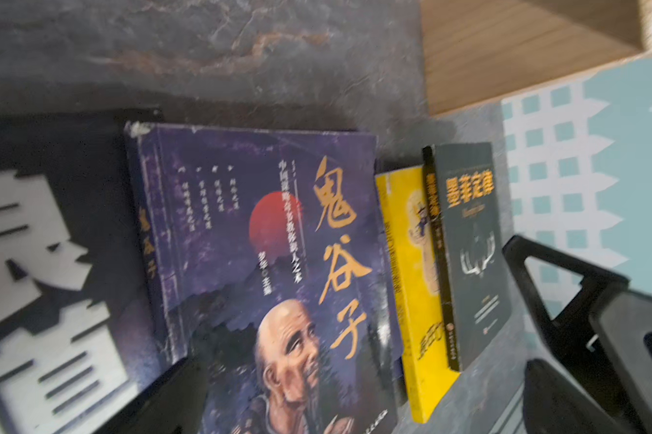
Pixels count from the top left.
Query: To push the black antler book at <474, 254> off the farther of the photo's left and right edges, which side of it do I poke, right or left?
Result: right
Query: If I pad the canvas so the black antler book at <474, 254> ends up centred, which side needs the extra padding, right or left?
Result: right
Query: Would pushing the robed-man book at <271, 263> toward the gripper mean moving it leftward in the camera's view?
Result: no
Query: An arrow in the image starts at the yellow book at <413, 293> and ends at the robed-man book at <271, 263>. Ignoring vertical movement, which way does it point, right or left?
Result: left
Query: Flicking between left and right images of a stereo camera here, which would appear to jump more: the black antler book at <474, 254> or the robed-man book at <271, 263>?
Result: the robed-man book
